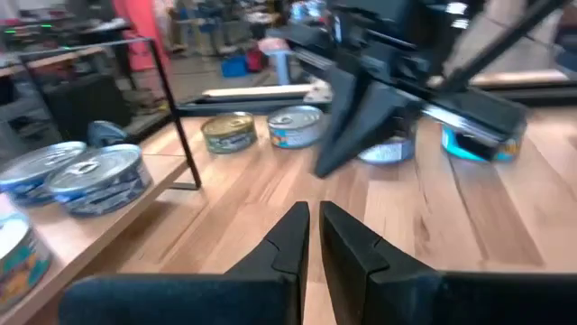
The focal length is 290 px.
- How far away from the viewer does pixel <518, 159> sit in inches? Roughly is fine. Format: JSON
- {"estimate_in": 13}
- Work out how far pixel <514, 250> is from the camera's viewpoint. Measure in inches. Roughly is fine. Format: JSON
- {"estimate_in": 9}
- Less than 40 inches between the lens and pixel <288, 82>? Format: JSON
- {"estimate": false}
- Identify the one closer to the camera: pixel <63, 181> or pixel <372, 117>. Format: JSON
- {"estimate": "pixel <372, 117>"}
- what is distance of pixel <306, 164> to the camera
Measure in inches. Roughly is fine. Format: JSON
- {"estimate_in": 15}
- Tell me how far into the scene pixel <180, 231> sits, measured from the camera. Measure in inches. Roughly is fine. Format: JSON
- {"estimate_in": 12}
